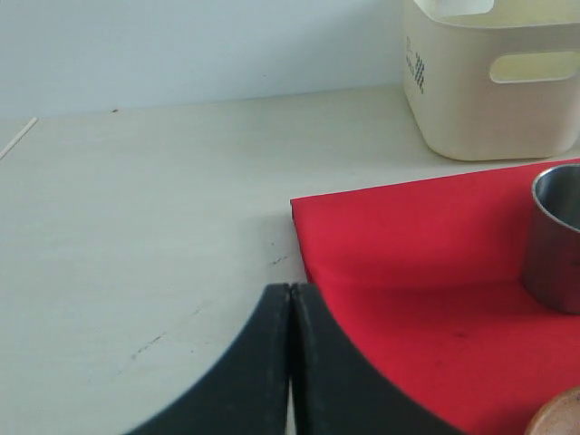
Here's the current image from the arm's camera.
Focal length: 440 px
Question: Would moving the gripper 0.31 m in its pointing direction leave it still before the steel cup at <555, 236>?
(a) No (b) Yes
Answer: (a) No

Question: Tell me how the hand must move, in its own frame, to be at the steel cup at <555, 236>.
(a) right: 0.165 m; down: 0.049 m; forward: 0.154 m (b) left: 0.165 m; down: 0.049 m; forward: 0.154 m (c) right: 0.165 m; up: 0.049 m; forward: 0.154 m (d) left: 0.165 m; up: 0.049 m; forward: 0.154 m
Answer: (a) right: 0.165 m; down: 0.049 m; forward: 0.154 m

